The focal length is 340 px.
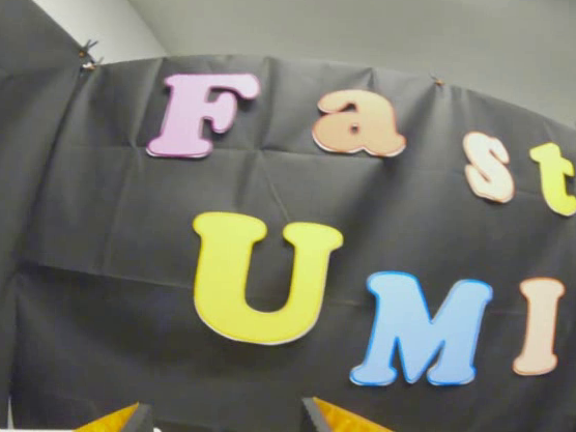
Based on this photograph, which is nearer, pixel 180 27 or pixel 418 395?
pixel 418 395

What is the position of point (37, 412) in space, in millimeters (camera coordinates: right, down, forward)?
(-699, 627, 577)

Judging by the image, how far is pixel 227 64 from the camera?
3.254 ft

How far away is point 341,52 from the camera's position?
88.85 inches

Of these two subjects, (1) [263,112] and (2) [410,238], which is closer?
(2) [410,238]

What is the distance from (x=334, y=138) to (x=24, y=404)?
4.142 ft

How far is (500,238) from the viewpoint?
31.11 inches

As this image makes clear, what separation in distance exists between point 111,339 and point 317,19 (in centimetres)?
248.7

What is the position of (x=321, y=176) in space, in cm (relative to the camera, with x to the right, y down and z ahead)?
(8.8, -11.6, 84.4)

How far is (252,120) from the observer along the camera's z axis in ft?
2.967

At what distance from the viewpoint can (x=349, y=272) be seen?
767mm

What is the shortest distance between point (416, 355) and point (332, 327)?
0.242 metres

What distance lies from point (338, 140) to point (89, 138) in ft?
2.407

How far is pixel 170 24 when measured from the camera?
2.104 meters

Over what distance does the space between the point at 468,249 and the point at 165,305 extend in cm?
79.1

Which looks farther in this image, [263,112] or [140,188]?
[263,112]

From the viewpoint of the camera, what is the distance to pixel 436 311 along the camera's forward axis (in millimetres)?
742

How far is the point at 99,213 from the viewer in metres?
0.779

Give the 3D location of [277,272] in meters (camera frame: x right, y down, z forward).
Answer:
(-0.024, 0.151, 0.766)

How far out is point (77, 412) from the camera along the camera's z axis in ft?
1.965

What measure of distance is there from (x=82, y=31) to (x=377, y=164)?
1.707 metres
